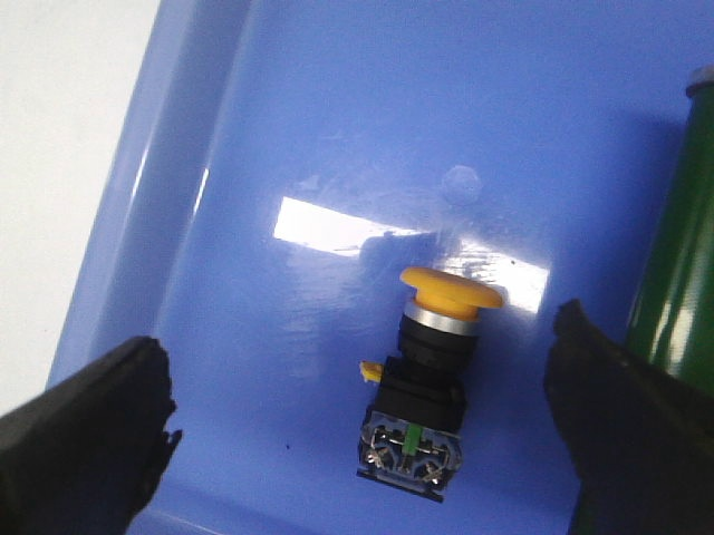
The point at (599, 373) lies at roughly 0.097 m from the camera.
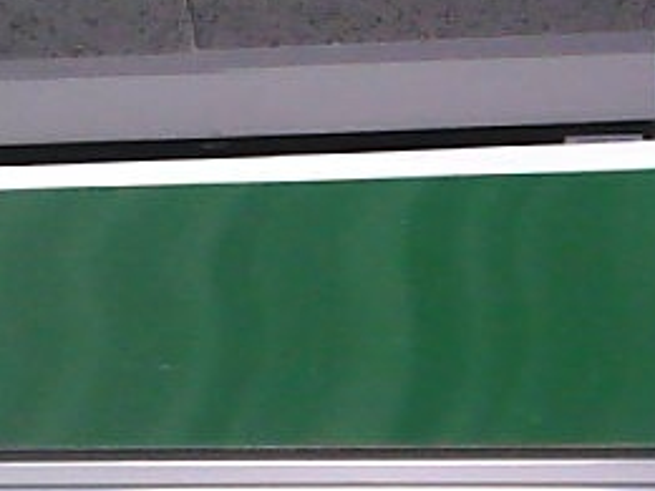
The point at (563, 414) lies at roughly 0.297 m from the camera.
